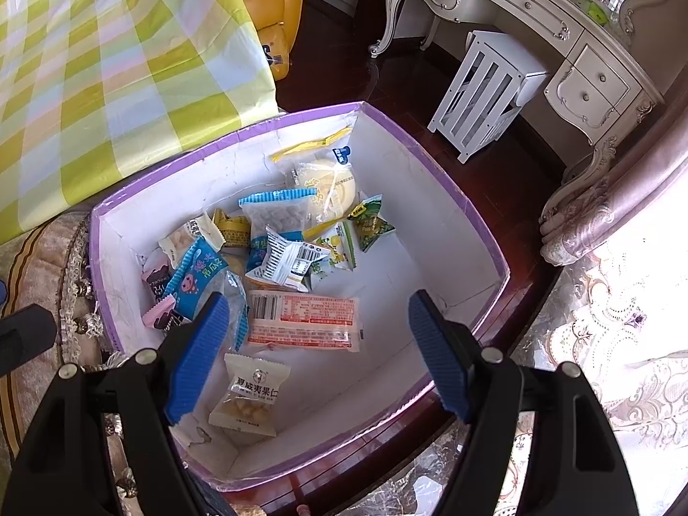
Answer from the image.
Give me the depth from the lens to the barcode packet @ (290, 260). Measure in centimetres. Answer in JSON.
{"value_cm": 25.5}

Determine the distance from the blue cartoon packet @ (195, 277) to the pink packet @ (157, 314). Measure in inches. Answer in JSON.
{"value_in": 2.0}

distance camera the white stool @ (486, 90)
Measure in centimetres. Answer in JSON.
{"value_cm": 85.9}

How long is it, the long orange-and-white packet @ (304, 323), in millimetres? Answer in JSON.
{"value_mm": 99}

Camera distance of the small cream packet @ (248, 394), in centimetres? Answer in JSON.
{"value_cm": 24.0}

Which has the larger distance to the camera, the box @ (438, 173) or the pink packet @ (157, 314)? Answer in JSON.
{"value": "box"}

